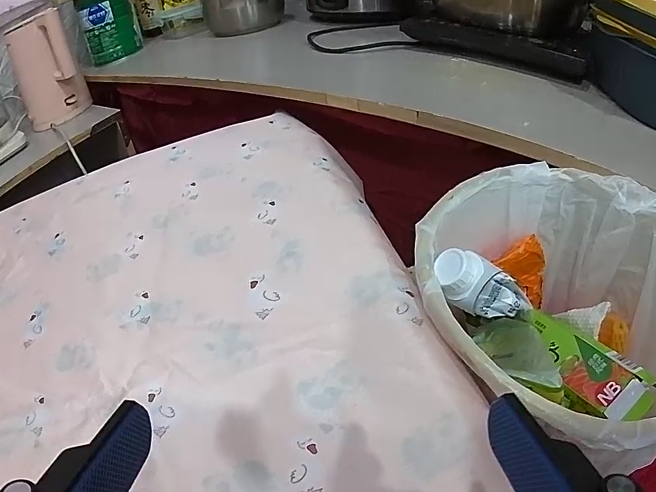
Would the white bottle located at (475,288) go between two walls 90 millimetres apart?
Yes
Which is farther away in this picture, the white bottle located at (475,288) or the kettle located at (48,69)?
The kettle
The bin located at (579,215) and the green carton located at (604,374): distance, in millimetres? Roughly is fine.
150 millimetres
Out of the counter located at (454,96) and the table located at (149,312), which is closer in?
The table
